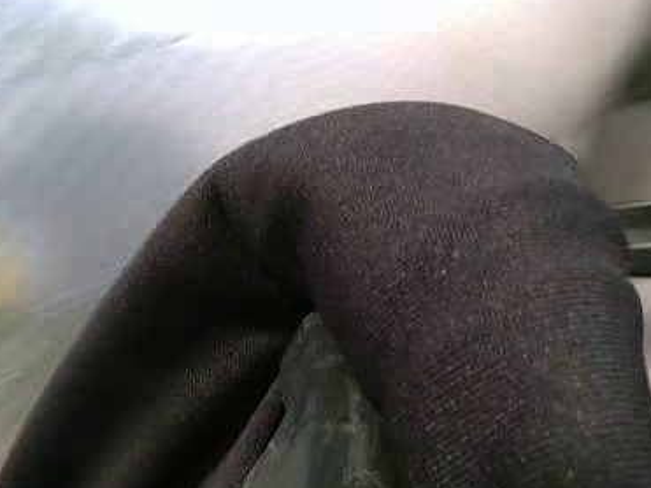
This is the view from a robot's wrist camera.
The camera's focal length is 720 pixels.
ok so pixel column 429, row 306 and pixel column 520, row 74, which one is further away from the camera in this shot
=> Pixel column 520, row 74
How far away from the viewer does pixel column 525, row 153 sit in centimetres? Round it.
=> 8 centimeters
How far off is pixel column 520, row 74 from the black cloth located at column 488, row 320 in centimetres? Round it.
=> 33 centimeters
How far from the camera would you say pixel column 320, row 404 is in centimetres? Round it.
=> 7 centimeters
